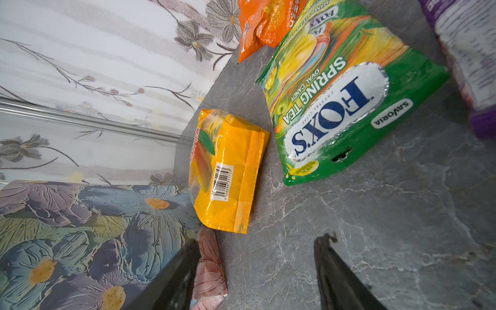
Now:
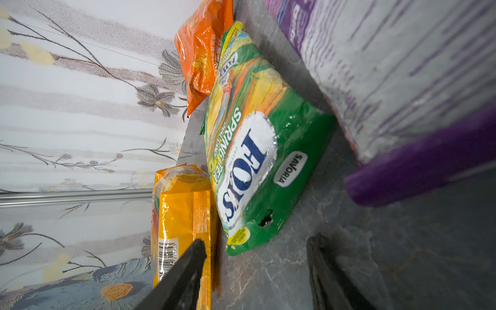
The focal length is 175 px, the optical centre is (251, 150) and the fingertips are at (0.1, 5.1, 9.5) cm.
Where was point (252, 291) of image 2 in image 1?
[299, 213]
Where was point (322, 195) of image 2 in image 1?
[403, 141]
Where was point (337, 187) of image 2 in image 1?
[423, 135]
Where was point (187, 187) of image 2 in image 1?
[243, 126]
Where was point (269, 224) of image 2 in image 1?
[342, 160]
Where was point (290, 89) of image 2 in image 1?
[412, 48]
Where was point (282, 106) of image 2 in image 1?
[403, 60]
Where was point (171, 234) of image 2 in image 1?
[229, 162]
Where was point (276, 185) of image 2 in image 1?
[370, 126]
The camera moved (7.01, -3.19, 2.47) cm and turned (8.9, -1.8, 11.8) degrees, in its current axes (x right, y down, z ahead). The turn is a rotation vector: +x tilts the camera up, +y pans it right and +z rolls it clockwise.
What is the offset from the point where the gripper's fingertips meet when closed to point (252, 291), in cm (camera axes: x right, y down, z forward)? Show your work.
In image 1: (299, 213)
Lens distortion: small
With the camera's turn undone = (299, 213) rotated by (-8.9, 1.8, -11.8) degrees = (324, 233)
Shift in x = 324 - 252 = 72 px
Pixels from centre = 324 - 251 = 73 px
Depth = (focal length * move right - pixels from centre * move ahead) / shift = (175 * 7.01 - 73 * 2.47) / 72 = (1226.75 - 180.31) / 72 = 1046.44 / 72 = 14.5 cm
Right of the camera: about 0.0 cm
Down from the camera: about 10.9 cm
Offset = (right, down, depth) - fingertips = (0.0, 10.9, 14.5) - (0.1, 5.1, 9.5) = (-0.1, 5.8, 5.0) cm
Between the fingers? no
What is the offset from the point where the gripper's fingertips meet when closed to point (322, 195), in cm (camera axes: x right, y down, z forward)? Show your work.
In image 1: (403, 141)
Lens distortion: small
With the camera's turn undone = (403, 141) rotated by (-8.9, 1.8, -11.8) degrees = (409, 136)
Shift in x = 409 - 322 = 87 px
Pixels from centre = 409 - 251 = 158 px
Depth = (focal length * move right - pixels from centre * move ahead) / shift = (175 * 7.01 - 158 * 2.47) / 87 = (1226.75 - 390.26) / 87 = 836.49 / 87 = 9.6 cm
Right of the camera: about 3.9 cm
Down from the camera: about 2.3 cm
Offset = (right, down, depth) - fingertips = (3.9, 2.3, 9.6) - (0.1, 5.1, 9.5) = (3.8, -2.8, 0.1) cm
Between the fingers? no
